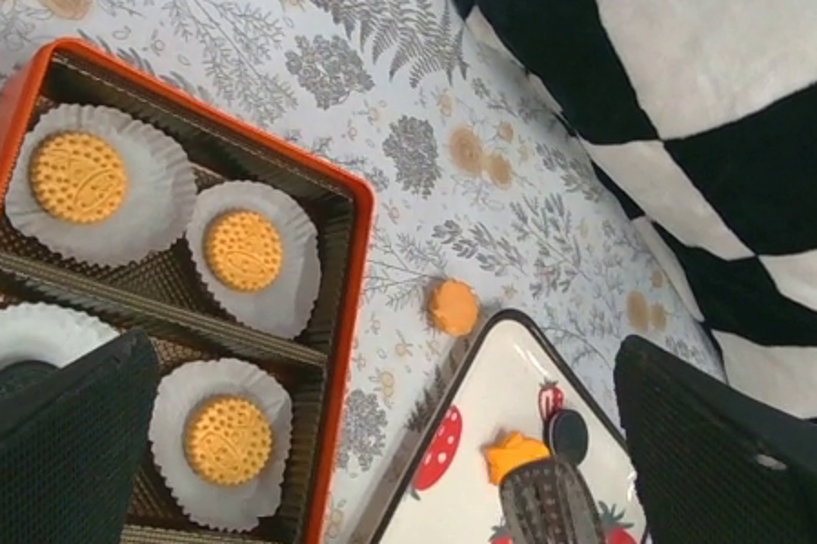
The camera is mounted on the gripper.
Q: How wide must the gripper open to fit around the golden round cookie at (226, 426)?
A: 5.0 cm
Q: how far apart the orange box at (0, 272) and the golden round cookie at (226, 426)
A: 14.7 cm
Q: How far away from the viewer does the orange box sit?
A: 33.7 cm
